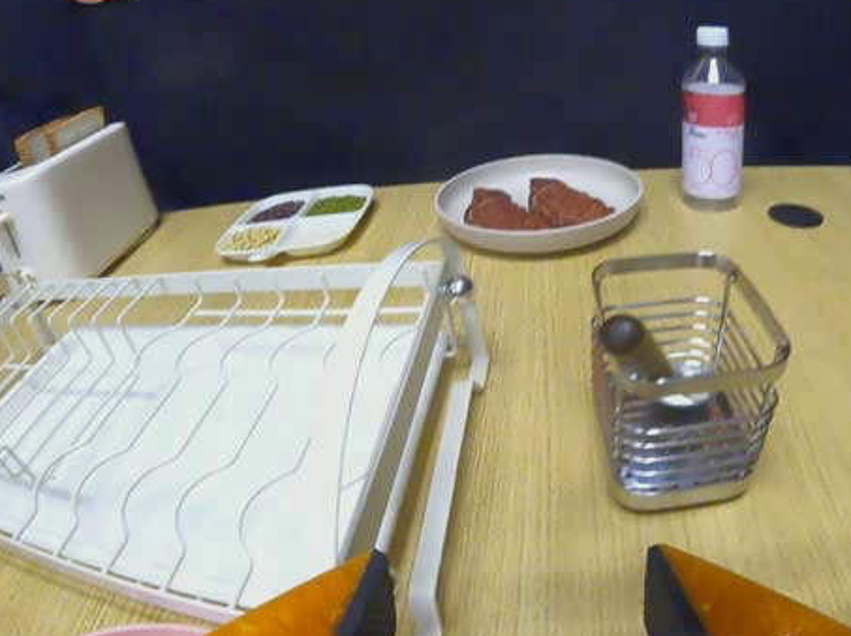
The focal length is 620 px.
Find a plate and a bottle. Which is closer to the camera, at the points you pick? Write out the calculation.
Plate: at (585, 171), depth ≈ 61.1 cm
Bottle: at (709, 87), depth ≈ 48.6 cm
Comparison: 48.6 < 61.1
Closer: bottle
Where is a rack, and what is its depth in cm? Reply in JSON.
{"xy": [158, 424], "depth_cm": 33.9}
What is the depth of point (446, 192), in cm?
58.1
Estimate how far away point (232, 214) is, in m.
0.656
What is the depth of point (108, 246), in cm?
55.7
